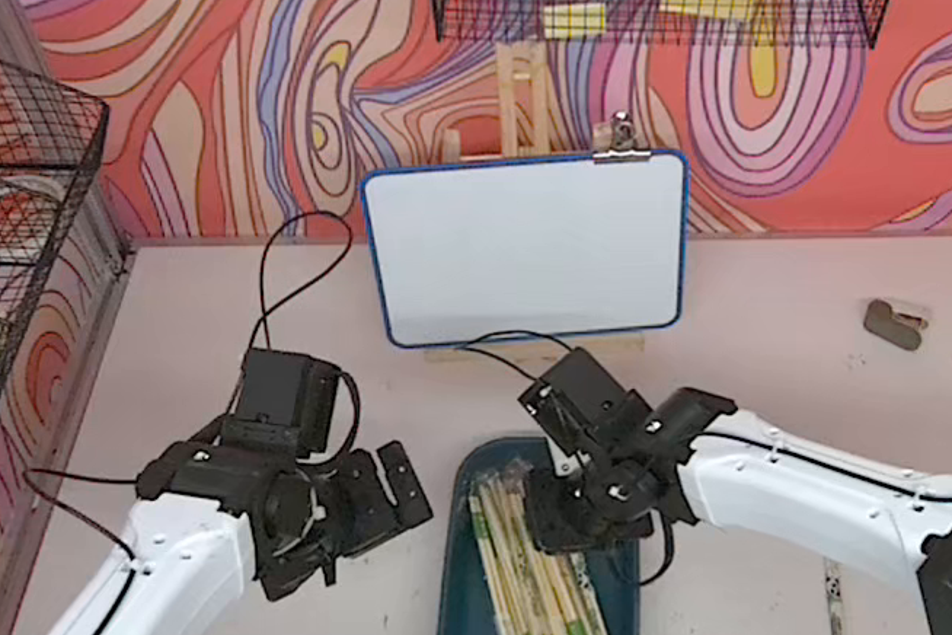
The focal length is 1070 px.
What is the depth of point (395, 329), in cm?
107.0
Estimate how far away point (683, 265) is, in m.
1.042
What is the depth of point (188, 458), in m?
0.613
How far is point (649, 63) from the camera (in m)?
1.096
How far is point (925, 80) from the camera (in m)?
1.116
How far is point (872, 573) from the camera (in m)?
0.581
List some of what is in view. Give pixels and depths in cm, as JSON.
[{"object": "olive and white stapler", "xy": [881, 319], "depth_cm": 112.8}]
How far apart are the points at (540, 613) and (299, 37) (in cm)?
61.4
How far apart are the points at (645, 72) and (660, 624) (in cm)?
55.4
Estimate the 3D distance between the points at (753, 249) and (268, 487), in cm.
78.5
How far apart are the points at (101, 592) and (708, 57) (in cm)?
79.8
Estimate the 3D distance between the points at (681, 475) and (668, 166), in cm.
39.1
